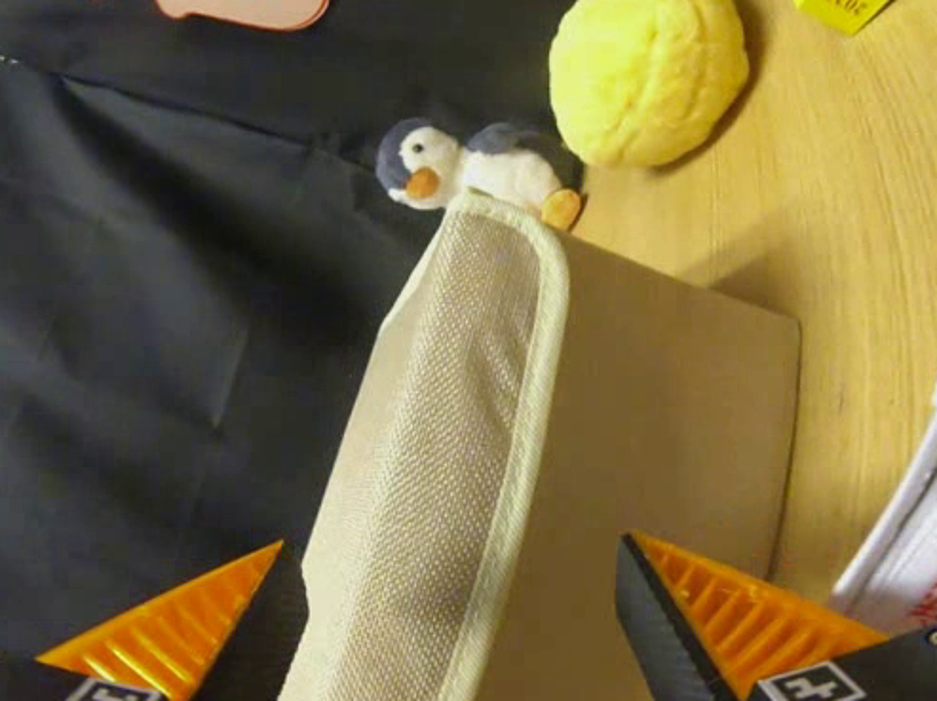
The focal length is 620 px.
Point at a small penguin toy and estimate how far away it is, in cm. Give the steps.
Position in the image: (428, 168)
Edge pixels: (378, 152), (564, 181)
Span in the image = √((564 - 378)² + (181 - 152)²) = 188 px
Actual span ≈ 18.9 cm
Depth = focal length · actual span / span in the image = 620 · 18.9 / 188 = 62.3 cm
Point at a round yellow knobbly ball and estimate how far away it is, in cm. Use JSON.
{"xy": [649, 44], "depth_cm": 33.5}
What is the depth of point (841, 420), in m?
0.212
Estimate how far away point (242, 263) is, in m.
1.077
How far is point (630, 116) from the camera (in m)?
0.372
